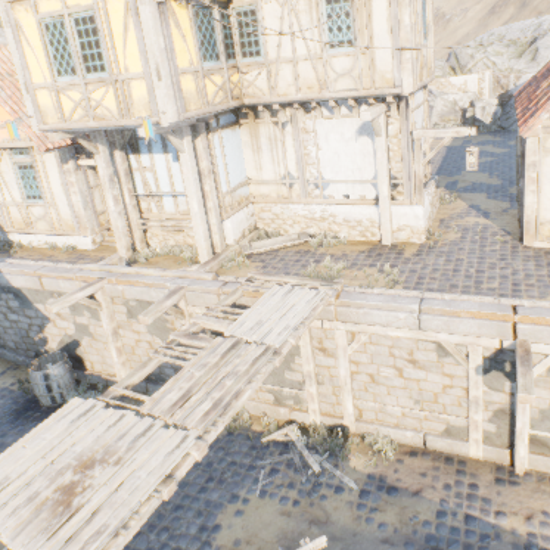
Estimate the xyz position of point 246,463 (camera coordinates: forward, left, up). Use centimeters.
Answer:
(1125, 53, -400)

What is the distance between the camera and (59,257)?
15.2 meters

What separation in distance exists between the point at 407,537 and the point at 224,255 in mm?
7429

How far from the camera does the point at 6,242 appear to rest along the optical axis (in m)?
16.6

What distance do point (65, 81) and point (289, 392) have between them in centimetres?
886

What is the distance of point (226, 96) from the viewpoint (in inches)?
456

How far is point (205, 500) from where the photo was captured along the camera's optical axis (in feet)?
34.8

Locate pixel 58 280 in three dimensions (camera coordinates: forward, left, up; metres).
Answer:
(13.61, 5.77, -0.02)

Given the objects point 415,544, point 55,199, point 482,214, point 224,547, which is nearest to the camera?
point 415,544

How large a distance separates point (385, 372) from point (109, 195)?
8489 millimetres

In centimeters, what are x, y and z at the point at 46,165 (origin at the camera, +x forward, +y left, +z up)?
(1490, 693, 346)

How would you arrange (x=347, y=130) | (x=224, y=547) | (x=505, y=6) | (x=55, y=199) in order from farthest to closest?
(x=505, y=6) → (x=55, y=199) → (x=347, y=130) → (x=224, y=547)

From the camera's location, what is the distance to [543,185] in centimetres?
1041

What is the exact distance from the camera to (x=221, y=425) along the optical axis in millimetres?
7400

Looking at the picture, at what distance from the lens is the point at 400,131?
11392 millimetres

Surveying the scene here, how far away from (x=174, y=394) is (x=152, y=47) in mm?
6656

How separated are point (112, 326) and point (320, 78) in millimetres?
8438

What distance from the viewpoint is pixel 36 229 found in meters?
16.4

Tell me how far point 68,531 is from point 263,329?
13.6 feet

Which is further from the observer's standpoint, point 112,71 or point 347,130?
point 347,130

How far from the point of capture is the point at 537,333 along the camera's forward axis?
8397 millimetres

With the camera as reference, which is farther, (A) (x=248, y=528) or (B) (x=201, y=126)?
(B) (x=201, y=126)

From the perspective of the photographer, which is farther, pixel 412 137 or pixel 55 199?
pixel 55 199
